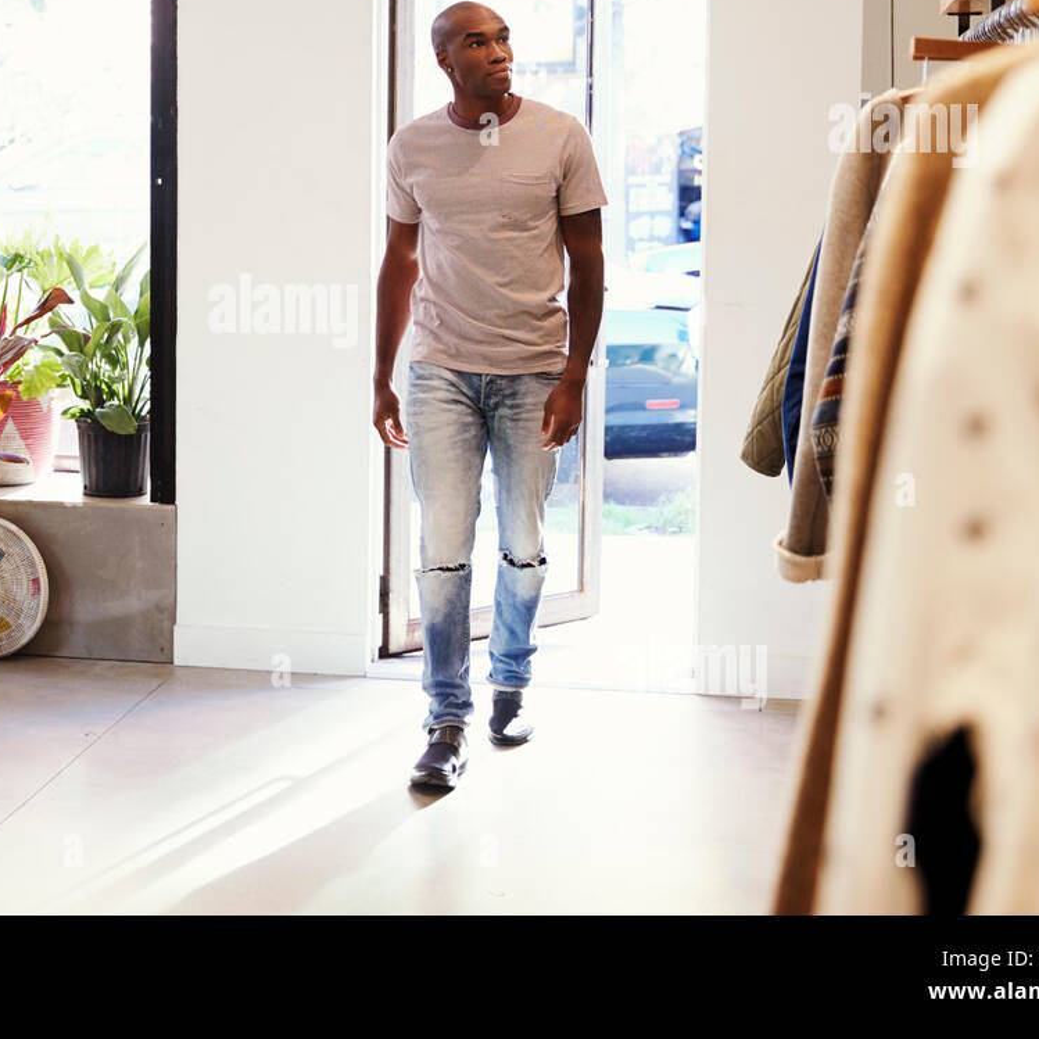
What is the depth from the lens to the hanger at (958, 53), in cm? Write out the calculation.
Edge pixels: (920, 84), (1001, 46)
Real span across the line of sight ≈ 12.6 cm
Span in pixels = √((1001 − 920)² + (84 − 46)²) = 89 px
Focal length ≈ 1620 px
Distance from the camera = focal length × real span / span in pixels = 1620 × 12.6 / 89 = 229.3 cm
